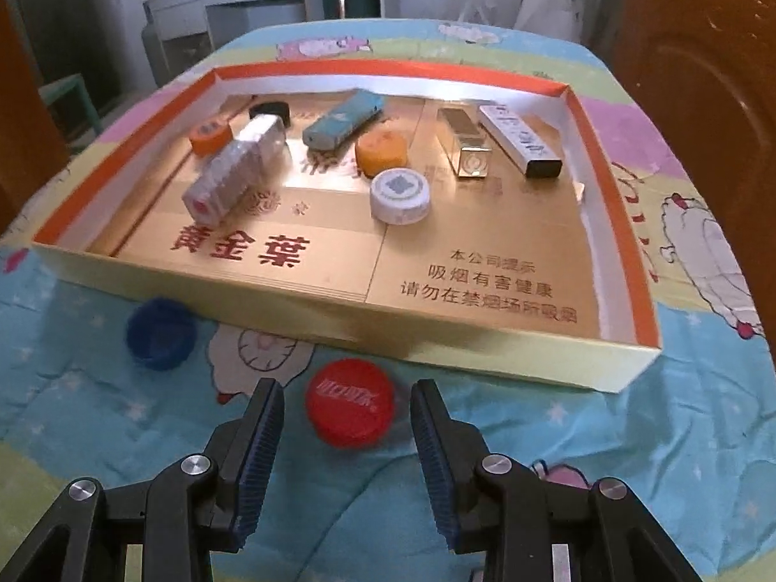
Q1. Suppose the shallow orange-rimmed cardboard tray at (x=515, y=280) gets bumped rightward in the photo. Does that move it toward the centre?
A1. no

Q2. Does the part of the shallow orange-rimmed cardboard tray at (x=515, y=280) lie within pixel columns 0 to width / 2?
A2. no

